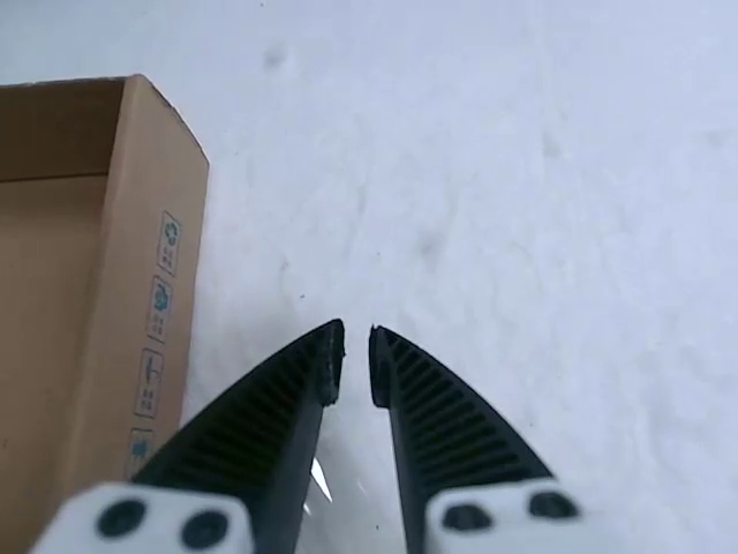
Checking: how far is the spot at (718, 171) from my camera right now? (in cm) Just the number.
19.2
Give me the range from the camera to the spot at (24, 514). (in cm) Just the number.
17.1
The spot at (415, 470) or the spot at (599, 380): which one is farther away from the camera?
spot at (599, 380)
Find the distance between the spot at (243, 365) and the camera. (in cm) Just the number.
18.4
